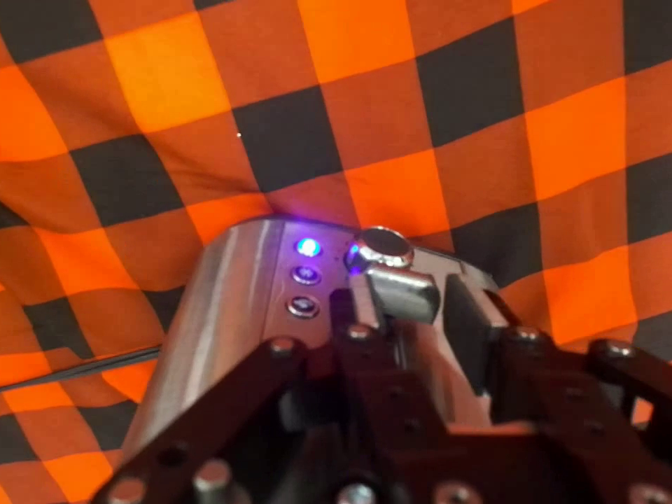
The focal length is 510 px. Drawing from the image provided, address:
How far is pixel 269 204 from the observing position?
0.240m

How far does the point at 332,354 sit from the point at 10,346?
23.9 cm

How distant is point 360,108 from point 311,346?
10.9 centimetres

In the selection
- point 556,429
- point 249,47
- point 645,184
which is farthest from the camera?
point 645,184

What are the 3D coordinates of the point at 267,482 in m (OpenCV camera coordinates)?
(-0.015, 0.049, 0.108)

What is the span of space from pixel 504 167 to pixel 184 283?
0.164 metres

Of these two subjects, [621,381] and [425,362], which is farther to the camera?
[425,362]

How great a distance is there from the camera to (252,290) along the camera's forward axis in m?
0.185

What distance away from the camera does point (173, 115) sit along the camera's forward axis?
8.78 inches

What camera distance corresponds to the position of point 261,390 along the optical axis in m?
0.105

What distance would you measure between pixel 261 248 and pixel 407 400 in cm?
12.1

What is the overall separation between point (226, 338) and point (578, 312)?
184 millimetres

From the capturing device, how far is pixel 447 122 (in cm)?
22.3

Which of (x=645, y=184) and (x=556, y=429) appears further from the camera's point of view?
(x=645, y=184)

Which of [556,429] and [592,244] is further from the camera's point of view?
[592,244]

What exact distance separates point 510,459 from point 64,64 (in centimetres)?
22.3

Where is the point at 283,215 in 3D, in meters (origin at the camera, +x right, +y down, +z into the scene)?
(-0.025, -0.017, 0.240)

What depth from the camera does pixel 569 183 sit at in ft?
0.767

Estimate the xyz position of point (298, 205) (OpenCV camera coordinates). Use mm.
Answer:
(-18, -22, 240)

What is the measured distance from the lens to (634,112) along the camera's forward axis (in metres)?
0.220

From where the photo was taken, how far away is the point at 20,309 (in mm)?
270

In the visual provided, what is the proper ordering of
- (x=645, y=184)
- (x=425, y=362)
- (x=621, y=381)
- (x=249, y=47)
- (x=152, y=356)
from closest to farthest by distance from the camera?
(x=621, y=381)
(x=425, y=362)
(x=249, y=47)
(x=645, y=184)
(x=152, y=356)

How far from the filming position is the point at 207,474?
3.30 inches
